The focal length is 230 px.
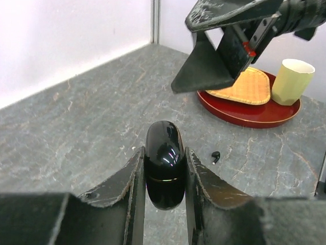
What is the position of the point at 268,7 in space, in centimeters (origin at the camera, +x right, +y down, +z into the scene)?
(8.5, -9.2, 17.7)

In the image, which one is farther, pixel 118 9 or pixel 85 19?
pixel 118 9

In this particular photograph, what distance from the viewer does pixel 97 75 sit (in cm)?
73.0

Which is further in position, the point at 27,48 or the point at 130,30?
the point at 130,30

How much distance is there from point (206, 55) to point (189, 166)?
195mm

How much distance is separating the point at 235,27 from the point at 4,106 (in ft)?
1.993

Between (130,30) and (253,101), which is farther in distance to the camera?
(130,30)

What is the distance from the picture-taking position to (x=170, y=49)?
907mm

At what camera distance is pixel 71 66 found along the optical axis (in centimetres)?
73.0

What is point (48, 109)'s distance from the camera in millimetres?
585

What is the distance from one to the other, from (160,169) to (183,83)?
0.500 ft

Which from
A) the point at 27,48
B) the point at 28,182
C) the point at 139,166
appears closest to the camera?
the point at 139,166

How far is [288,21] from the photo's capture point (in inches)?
9.30

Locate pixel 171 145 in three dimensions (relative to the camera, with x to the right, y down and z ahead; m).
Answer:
(0.005, 0.013, 0.125)

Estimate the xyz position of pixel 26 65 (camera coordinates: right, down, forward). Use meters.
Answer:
(-0.372, -0.155, 0.619)

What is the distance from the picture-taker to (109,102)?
2.028ft

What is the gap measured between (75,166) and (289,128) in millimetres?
516

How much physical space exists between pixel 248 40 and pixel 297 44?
553 mm

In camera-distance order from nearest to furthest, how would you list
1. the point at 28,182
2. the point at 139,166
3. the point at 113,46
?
the point at 139,166
the point at 28,182
the point at 113,46

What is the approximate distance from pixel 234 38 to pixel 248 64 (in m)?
0.034

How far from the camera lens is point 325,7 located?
0.244 m

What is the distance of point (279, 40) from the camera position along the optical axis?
695mm

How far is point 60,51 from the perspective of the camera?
2.224 ft
